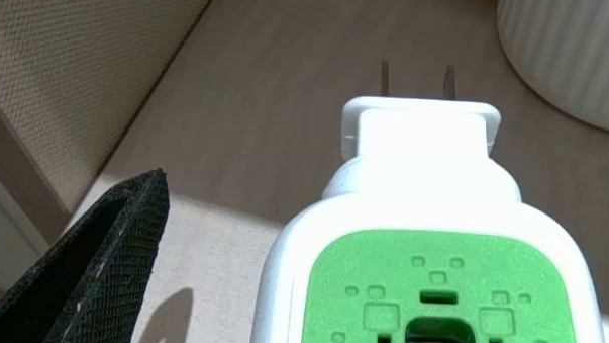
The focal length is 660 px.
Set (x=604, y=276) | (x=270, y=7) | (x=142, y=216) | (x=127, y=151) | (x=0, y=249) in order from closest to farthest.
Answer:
1. (x=142, y=216)
2. (x=604, y=276)
3. (x=127, y=151)
4. (x=270, y=7)
5. (x=0, y=249)

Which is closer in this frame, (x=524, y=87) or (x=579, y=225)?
(x=579, y=225)

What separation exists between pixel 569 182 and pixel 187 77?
0.13 metres

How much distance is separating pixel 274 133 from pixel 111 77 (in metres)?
0.05

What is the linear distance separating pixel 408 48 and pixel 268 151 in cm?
6.3

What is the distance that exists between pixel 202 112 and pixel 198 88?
0.035 feet

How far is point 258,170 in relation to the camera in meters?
0.20

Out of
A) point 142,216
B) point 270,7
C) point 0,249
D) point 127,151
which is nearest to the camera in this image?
point 142,216

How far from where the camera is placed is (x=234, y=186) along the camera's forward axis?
0.20 m

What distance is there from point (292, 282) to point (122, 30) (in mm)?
132

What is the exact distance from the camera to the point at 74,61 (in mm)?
177

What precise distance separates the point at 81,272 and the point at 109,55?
107mm

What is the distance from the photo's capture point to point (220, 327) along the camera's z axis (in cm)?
17.0

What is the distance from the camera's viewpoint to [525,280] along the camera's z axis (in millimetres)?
84

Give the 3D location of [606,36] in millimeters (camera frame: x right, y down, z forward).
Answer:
(82, -36, 175)

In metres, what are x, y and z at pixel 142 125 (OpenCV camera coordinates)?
(-0.050, -0.014, 0.211)

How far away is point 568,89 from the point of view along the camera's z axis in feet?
0.64

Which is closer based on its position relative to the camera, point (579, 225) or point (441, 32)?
point (579, 225)

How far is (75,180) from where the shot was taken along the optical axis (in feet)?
0.63

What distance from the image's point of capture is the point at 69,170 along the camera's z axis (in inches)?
7.34

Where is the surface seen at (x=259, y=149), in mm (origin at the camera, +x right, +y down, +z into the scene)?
(-13, -6, 204)

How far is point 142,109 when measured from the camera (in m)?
0.21

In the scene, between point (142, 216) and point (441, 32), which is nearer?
point (142, 216)
